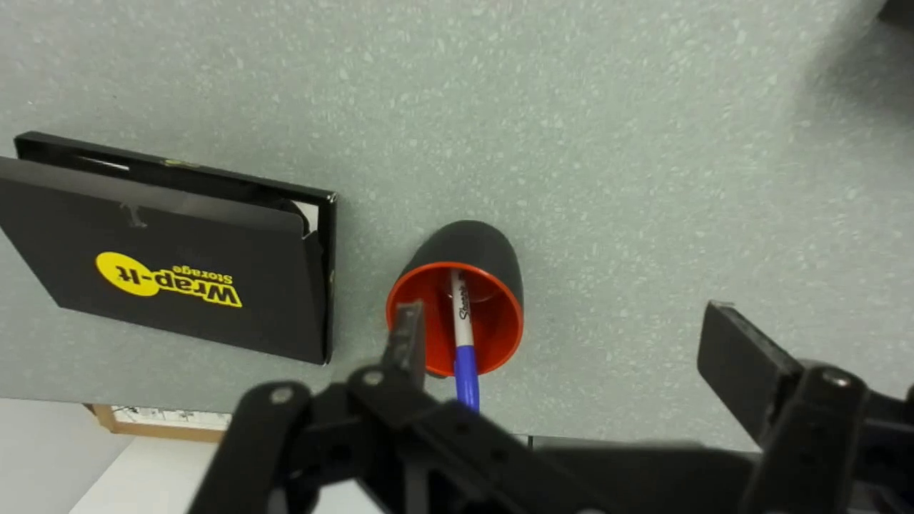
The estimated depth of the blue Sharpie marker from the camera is 13.1 inches.
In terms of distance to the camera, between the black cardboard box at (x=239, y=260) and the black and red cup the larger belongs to the black cardboard box.
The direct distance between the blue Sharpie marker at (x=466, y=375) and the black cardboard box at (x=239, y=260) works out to 7.3 inches.
